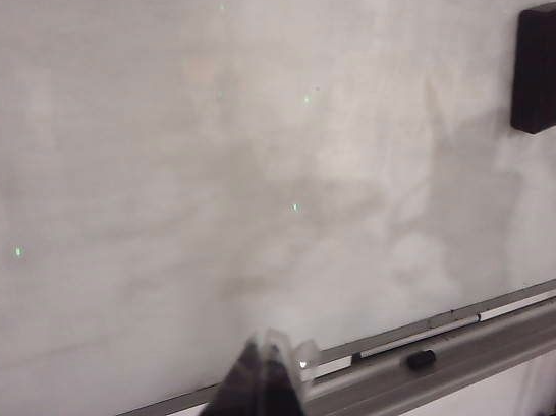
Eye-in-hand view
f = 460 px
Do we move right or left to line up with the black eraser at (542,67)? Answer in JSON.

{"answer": "right"}

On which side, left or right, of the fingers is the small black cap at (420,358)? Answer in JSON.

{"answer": "right"}

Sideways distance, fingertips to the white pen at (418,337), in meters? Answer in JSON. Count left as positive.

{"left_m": -0.148}

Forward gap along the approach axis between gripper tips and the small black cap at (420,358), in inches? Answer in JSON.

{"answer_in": 9.4}

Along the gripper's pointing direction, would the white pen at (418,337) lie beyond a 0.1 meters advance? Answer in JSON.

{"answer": true}

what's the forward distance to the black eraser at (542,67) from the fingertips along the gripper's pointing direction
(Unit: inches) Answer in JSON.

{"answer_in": 11.9}

